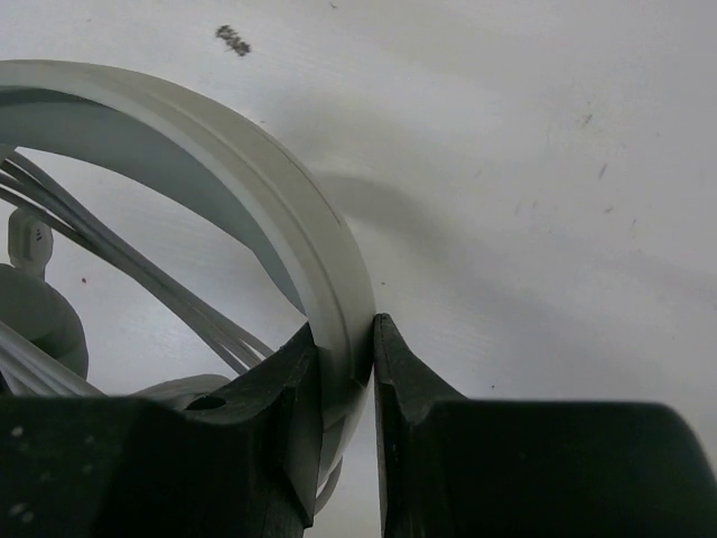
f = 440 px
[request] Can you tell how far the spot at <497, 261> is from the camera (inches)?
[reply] Depth: 12.7in.
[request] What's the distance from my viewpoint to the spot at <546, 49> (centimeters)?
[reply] 30.2cm.
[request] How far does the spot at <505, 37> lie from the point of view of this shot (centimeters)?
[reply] I'd say 30.3cm.
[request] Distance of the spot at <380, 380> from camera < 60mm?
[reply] No.
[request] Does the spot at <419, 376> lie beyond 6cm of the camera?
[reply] Yes.
